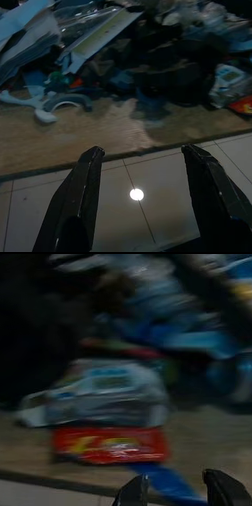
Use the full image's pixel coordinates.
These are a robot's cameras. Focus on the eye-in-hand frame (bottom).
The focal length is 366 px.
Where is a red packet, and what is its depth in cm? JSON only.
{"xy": [112, 445], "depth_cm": 23.5}
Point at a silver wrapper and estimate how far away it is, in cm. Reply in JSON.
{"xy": [98, 391], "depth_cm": 25.2}
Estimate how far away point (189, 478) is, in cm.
22.7
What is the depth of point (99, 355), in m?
0.296
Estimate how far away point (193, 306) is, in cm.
26.8
